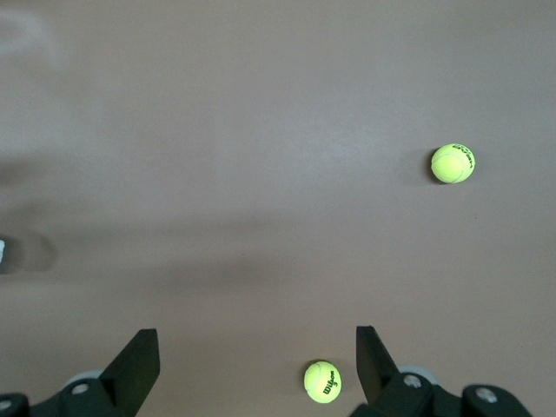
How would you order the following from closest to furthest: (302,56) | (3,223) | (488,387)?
(488,387) < (302,56) < (3,223)

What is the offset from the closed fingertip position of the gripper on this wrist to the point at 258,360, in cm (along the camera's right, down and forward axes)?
(-3.1, 23.2, 48.3)

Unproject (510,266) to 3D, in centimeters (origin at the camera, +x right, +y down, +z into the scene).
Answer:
(42.7, 10.4, 61.7)

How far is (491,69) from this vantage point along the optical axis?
582 millimetres

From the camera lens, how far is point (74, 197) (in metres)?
0.62

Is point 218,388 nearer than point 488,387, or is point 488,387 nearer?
point 488,387

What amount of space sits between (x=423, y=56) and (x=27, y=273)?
32.80 inches

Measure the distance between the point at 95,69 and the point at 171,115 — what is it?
15.8 centimetres

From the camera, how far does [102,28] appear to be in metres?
0.59

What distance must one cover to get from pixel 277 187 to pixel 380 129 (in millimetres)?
210

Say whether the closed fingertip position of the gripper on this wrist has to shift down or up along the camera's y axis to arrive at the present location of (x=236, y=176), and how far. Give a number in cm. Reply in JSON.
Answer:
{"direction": "up", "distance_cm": 12.0}

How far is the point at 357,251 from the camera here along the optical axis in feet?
2.04

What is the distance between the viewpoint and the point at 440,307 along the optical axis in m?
0.63

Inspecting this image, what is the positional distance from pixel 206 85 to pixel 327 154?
0.816ft

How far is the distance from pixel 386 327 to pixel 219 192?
403 mm

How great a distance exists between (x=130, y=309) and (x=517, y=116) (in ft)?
2.60

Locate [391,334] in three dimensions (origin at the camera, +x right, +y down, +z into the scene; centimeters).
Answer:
(21.1, 23.6, 63.5)

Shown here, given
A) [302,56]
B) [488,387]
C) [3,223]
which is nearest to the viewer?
[488,387]

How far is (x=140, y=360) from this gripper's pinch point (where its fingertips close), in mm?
55

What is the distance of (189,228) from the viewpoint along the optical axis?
62.3 centimetres

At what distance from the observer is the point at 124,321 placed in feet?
2.11

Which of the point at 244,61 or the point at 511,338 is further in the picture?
the point at 511,338

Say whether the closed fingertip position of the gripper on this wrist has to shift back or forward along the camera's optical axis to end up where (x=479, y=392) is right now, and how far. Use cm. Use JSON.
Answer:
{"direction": "back", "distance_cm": 6.7}

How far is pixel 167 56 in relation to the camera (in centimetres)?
59.2

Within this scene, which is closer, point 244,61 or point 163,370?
point 244,61

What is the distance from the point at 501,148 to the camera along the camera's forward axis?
595mm

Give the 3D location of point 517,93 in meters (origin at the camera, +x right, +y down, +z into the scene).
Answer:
(0.417, -0.205, 0.585)
